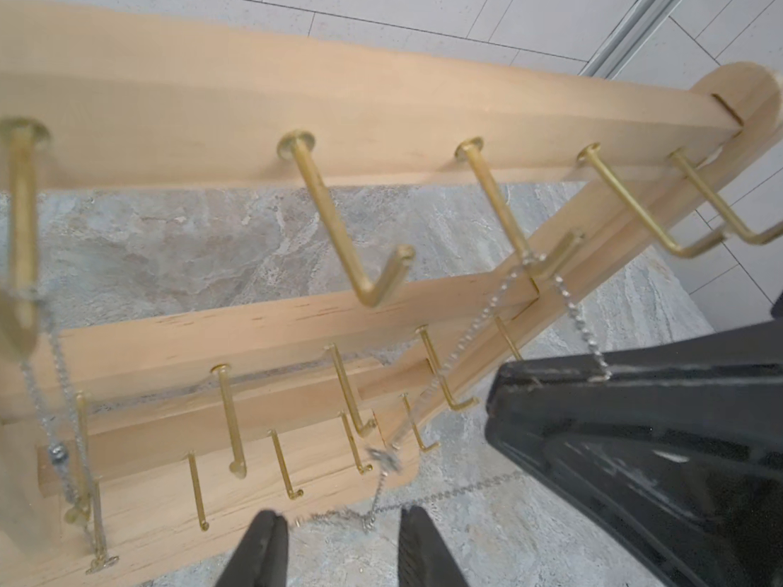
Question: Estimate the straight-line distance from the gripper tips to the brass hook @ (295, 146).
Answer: 6.9 centimeters

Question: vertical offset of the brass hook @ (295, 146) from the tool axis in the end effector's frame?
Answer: up: 6.7 centimeters

